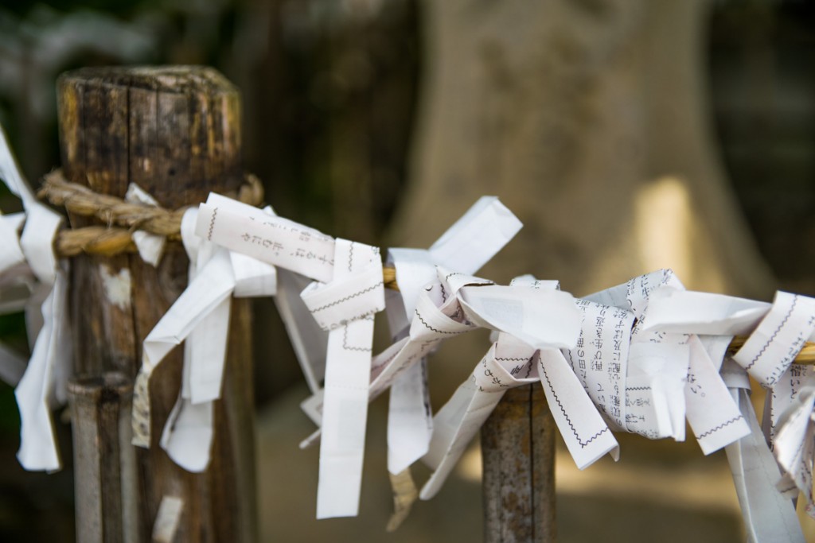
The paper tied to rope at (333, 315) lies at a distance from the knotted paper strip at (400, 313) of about 33 mm.
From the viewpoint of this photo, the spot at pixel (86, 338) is 564 mm away.
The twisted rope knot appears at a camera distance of 526 mm.
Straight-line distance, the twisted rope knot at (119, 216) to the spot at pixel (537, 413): 181 mm.
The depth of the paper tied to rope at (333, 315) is 506 mm.
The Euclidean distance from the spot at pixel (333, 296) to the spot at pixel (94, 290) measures 114 mm.
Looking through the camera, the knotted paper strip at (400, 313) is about 527 mm away.
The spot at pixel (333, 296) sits 503 mm from the camera.
